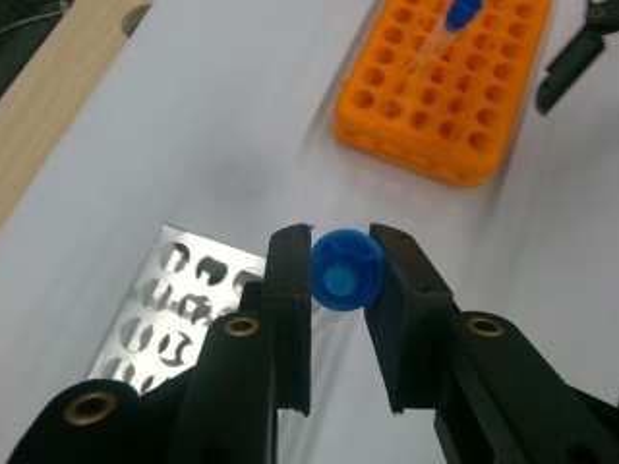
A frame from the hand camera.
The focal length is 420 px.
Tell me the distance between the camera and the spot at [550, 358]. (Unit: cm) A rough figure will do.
Judging by eye, the spot at [550, 358] is 30 cm from the camera.

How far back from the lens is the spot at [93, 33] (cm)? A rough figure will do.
The spot at [93, 33] appears at a camera distance of 42 cm.

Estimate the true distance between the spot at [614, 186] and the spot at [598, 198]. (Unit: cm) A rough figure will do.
The distance of the spot at [614, 186] from the spot at [598, 198] is about 2 cm.

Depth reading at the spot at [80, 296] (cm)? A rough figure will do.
From the lens, the spot at [80, 296] is about 31 cm away.

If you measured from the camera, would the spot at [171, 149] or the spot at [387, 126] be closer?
Between the spot at [171, 149] and the spot at [387, 126], the one closer to the camera is the spot at [387, 126].

